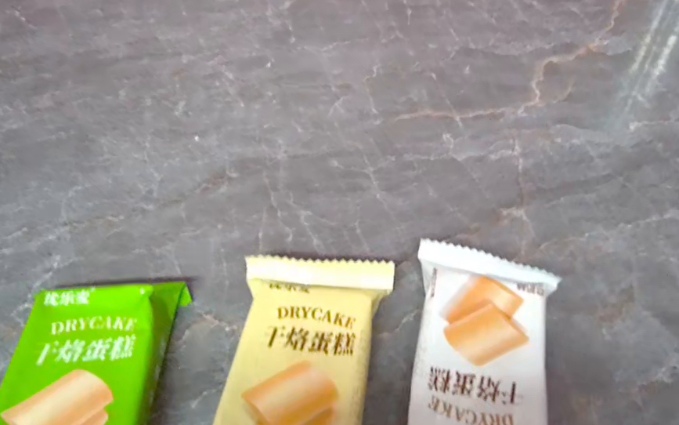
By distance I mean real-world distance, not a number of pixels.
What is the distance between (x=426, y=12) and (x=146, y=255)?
21.3 centimetres

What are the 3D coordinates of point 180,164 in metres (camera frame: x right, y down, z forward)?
(-0.071, -0.022, 0.253)

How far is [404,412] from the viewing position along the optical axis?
0.594 ft

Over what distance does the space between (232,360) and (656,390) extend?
150mm

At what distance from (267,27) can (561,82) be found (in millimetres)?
175

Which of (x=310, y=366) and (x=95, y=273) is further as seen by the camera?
(x=95, y=273)

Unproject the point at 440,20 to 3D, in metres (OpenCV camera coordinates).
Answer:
(0.065, -0.113, 0.319)

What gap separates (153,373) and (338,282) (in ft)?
0.216

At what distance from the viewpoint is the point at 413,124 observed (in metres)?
0.264

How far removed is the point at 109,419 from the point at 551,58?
0.270 meters

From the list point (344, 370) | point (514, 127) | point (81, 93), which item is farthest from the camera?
point (81, 93)

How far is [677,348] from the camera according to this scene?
0.187 metres

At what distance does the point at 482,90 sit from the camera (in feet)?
0.913

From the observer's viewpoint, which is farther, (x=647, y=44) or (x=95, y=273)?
(x=647, y=44)

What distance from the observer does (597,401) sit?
17.8 cm

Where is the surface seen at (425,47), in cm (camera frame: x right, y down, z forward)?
(5.2, -9.2, 30.3)

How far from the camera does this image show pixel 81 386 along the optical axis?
17.6 cm

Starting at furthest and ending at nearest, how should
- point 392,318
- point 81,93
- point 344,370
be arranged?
point 81,93
point 392,318
point 344,370

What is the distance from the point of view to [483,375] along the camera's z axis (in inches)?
6.75

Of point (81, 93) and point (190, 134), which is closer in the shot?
point (190, 134)

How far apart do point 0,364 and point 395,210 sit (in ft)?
0.499

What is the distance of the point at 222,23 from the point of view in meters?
0.321

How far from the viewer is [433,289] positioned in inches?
7.52
